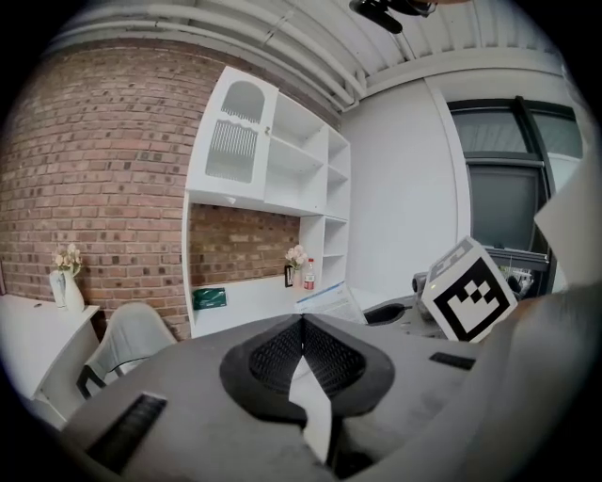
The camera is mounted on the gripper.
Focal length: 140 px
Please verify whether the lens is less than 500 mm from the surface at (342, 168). no
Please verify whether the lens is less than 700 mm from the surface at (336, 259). no
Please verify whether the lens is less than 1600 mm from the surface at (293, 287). yes
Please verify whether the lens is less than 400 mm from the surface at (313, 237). no
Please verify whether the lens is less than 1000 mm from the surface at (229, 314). yes
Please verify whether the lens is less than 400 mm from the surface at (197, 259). no
